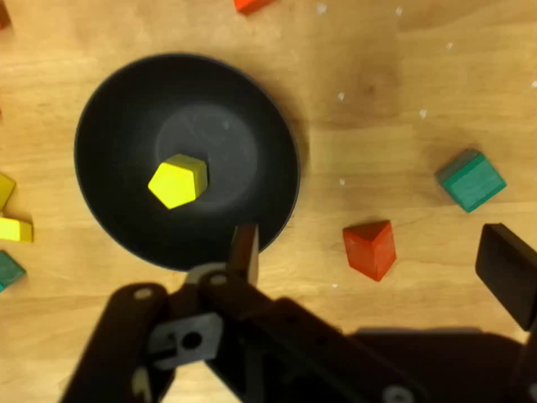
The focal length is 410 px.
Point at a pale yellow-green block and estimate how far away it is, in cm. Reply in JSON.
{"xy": [178, 182], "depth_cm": 33.0}
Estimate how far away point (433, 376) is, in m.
0.083
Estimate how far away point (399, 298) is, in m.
0.410
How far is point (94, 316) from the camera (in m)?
0.428
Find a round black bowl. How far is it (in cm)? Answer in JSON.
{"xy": [178, 105], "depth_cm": 35.2}
